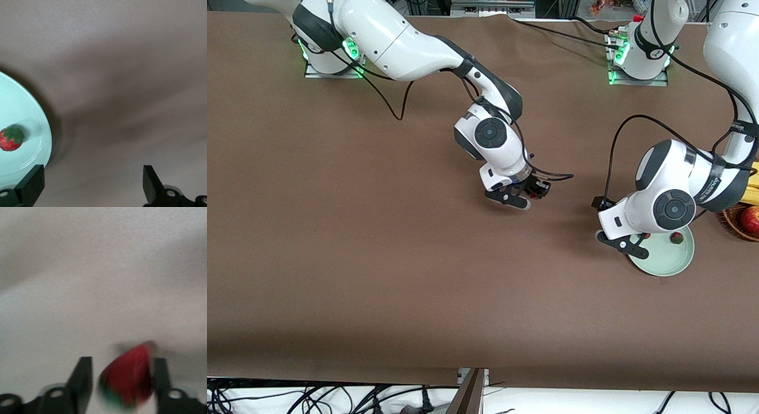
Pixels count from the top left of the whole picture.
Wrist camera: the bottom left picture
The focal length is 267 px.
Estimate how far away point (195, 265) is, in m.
0.147
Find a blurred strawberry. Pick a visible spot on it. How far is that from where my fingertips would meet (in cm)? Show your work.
Where the fingertips would meet: at (123, 373), depth ≈ 16.4 cm
Blurred strawberry: at (129, 378), depth ≈ 14.0 cm
Ahead = object depth - fingertip depth = 14.0 - 16.4 = -2.4 cm
Right of the fingertips ≈ 0.5 cm
Down from the fingertips ≈ -0.6 cm
Straight-line distance = √(ahead² + right² + down²) = √((-2.4)² + 0.5² + (-0.6)²) = 2.5 cm
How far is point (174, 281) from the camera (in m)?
0.153
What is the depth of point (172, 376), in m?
0.167
